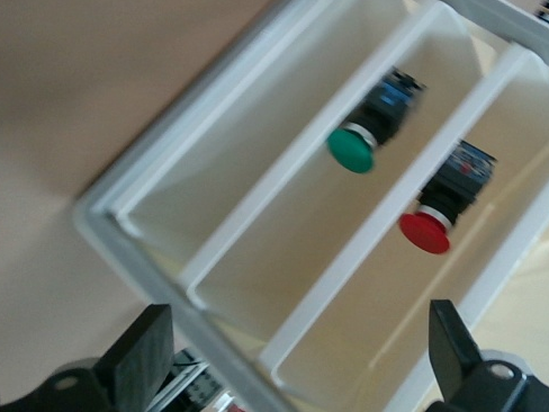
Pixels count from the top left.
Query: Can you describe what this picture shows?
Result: A divided white tray with a grey rim holds a green push button and a red push button in separate compartments, with black gripper fingers visible at the bottom of the view.
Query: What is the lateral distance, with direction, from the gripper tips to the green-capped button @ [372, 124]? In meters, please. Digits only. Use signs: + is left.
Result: -0.039
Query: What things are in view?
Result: A divided tray, a green push button, a red push button and two black gripper fingers are in view.
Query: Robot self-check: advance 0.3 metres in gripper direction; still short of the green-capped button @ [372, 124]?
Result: no
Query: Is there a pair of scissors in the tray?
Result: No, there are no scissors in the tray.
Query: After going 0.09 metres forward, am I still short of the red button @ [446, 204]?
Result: yes
